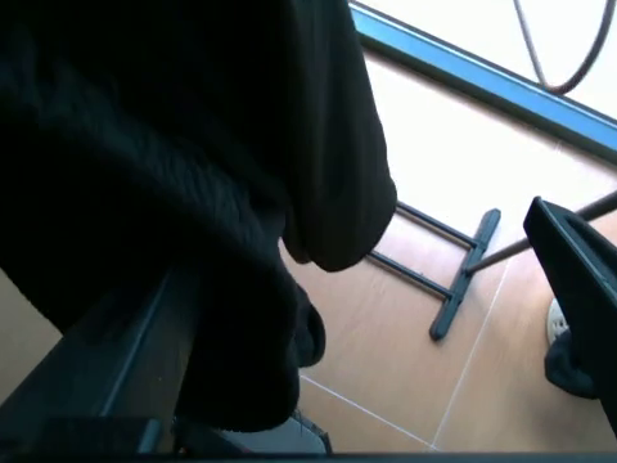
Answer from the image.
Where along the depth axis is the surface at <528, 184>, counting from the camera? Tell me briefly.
The distance between the lens and the surface at <528, 184> is 1.172 m.
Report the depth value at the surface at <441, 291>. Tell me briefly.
The distance between the lens and the surface at <441, 291> is 1.096 m.
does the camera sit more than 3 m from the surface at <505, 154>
no
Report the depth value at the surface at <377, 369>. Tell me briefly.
The distance between the lens and the surface at <377, 369> is 1.079 m.
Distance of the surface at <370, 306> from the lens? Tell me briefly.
From the lens, the surface at <370, 306> is about 1.117 m away.
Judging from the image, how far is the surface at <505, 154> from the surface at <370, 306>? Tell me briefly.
The estimated distance from the surface at <370, 306> to the surface at <505, 154> is 0.608 m.
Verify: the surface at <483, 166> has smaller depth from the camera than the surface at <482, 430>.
no
